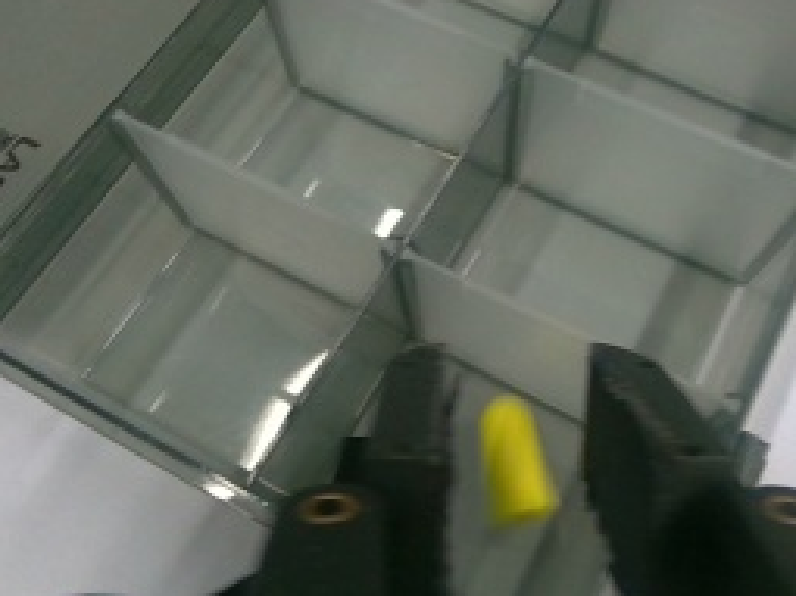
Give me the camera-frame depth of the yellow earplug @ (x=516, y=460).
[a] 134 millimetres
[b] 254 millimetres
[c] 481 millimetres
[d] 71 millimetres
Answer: [a] 134 millimetres
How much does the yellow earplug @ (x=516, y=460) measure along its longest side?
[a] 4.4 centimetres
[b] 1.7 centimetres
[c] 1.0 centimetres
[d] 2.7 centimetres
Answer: [d] 2.7 centimetres
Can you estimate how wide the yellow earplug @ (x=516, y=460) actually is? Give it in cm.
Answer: 1.3 centimetres.
